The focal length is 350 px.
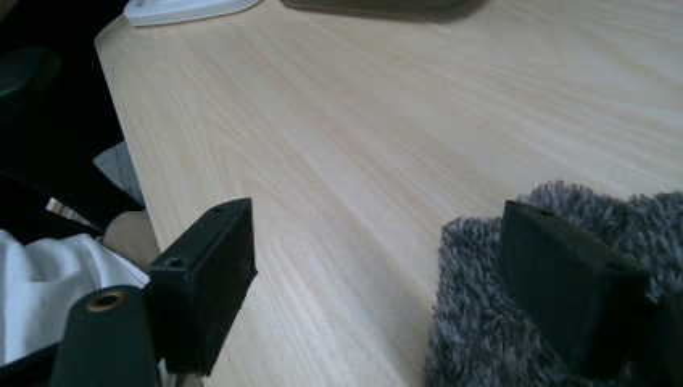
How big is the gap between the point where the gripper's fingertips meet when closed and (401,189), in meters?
0.067

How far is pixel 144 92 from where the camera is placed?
1.088ft

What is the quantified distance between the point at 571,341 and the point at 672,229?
0.236 feet

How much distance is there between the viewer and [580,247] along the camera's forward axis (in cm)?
6.8

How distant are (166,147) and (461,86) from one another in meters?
0.218

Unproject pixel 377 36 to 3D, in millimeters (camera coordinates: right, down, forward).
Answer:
(26, -110, 241)

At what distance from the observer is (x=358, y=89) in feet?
0.729

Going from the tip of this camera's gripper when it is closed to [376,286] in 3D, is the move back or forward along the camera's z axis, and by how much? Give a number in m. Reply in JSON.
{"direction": "forward", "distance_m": 0.043}

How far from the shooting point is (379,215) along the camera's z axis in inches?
6.78

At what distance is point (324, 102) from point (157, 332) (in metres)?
0.186

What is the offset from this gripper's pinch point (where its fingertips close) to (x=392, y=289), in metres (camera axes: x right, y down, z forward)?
(0.013, 0.033, 0.039)

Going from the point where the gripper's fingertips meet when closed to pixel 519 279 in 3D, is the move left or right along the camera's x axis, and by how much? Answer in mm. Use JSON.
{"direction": "right", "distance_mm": 35}

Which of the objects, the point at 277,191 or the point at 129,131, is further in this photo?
the point at 129,131

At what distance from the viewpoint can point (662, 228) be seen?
107 mm

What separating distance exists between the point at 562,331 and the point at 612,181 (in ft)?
0.328

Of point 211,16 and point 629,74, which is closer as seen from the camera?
point 629,74

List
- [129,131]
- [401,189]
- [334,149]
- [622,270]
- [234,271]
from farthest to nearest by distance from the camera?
[129,131] > [334,149] > [401,189] > [234,271] > [622,270]

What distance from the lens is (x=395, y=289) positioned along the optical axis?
0.496 ft

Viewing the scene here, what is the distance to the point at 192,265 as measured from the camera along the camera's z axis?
0.210 ft

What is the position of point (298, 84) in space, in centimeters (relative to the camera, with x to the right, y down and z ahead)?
(-2.9, -7.8, 24.8)

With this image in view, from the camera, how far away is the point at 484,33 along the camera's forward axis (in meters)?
0.205

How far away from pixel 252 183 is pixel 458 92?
0.131 meters

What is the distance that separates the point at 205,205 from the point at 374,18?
0.177 meters

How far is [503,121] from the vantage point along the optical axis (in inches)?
6.74

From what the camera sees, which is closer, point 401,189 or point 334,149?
point 401,189

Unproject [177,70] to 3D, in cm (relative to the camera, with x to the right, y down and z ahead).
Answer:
(-15.3, -11.7, 32.8)

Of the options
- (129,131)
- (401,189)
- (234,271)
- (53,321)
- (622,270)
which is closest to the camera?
(622,270)
